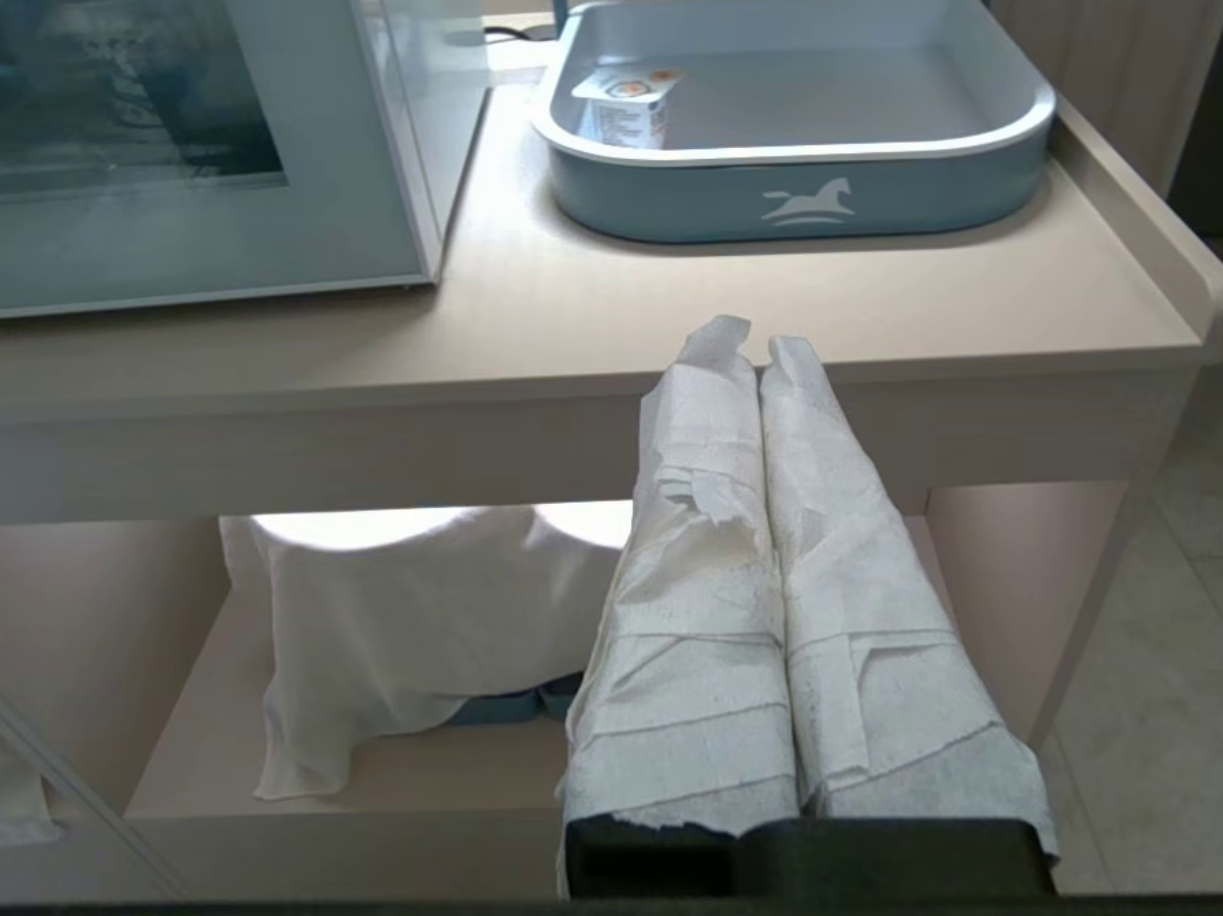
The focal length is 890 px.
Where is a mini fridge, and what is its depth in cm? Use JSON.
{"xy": [117, 128], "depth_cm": 44.8}
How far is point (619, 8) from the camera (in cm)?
77.4
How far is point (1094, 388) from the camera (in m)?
0.472
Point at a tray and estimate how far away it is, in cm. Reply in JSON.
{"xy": [859, 100], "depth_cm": 72.0}
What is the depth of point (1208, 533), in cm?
148.9
